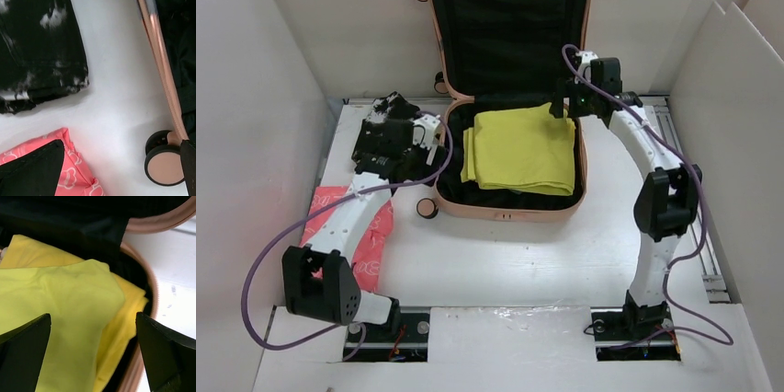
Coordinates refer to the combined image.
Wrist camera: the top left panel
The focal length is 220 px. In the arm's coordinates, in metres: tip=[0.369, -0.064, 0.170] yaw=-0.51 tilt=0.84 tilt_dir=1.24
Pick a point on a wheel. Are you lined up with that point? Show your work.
Wheel: pixel (165, 163)
Spot straight below the gripper: (147, 124)
Gap right in the image ≈ 0.027 m
Gap up in the image ≈ -0.041 m
Image right, in the arm's axes = (cos(yaw), sin(yaw)) = (cos(-0.51), sin(-0.51)) = (0.873, -0.488)
Image up, in the arm's axes = (-sin(yaw), cos(yaw)) = (0.488, 0.873)
Move = gap right · image right + gap up · image up = 0.027 · (0.873, -0.488) + (-0.041) · (0.488, 0.873) = (0.004, -0.049) m
Goal = tip + move = (0.369, -0.064) + (0.004, -0.049) = (0.373, -0.113) m
Distance to move = √(0.004² + (-0.049)²) = 0.049 m
Lined up (within 0.02 m)? 0.049 ≥ 0.02, so no
